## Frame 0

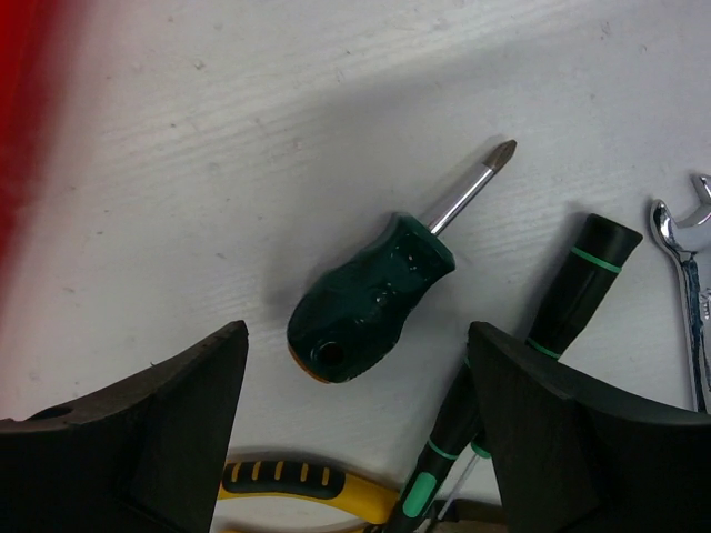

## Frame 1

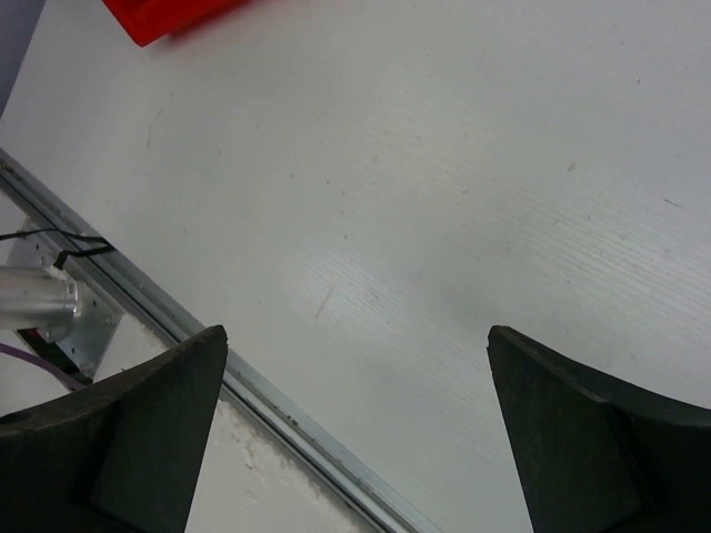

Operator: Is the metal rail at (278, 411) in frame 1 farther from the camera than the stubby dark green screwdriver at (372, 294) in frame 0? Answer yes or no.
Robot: Yes
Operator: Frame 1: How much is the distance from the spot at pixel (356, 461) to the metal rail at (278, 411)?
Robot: About 3.1 inches
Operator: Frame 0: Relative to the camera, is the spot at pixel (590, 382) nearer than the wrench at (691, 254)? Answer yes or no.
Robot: Yes
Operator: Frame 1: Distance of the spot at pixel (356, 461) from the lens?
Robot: About 13.5 inches
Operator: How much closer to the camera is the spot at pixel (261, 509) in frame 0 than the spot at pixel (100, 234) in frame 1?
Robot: 10.8 inches
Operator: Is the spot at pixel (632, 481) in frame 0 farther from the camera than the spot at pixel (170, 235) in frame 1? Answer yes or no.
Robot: No
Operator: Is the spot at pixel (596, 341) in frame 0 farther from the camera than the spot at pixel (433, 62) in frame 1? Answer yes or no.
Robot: No
